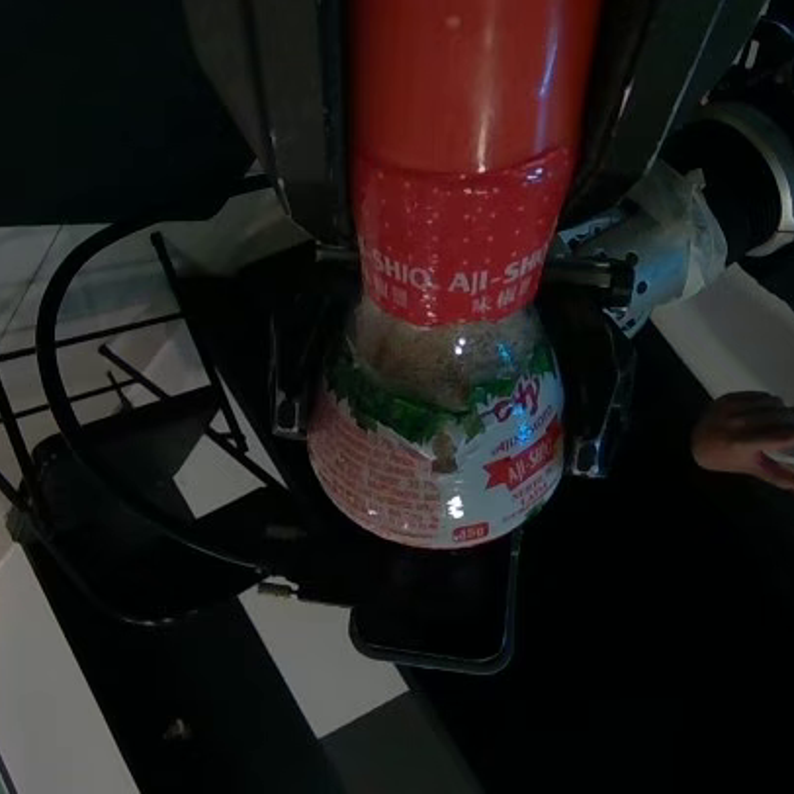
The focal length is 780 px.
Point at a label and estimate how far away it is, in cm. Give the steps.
Location: (454, 245)
Edges: (358, 244), (551, 234)
Span in pixels = √((551 - 358)² + (244 - 234)²) = 193 px
Physical span ≈ 2.1 cm
Depth = focal length × physical span / span in pixels = 780 × 2.1 / 193 = 8.5 cm
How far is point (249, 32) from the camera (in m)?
0.063
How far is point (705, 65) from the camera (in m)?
0.067
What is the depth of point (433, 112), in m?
0.068
